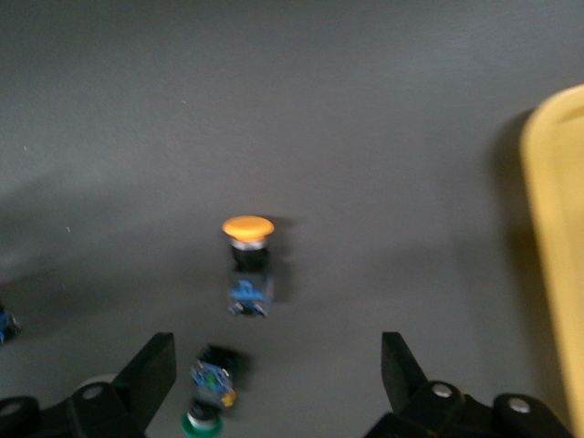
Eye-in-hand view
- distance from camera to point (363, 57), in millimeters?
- 276 millimeters
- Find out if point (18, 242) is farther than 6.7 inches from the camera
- Yep
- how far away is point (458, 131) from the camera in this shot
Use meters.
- 0.279 meters
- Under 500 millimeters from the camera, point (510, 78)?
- Yep
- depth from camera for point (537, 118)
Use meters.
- 0.239 meters
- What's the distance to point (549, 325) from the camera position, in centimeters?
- 30.4 centimeters
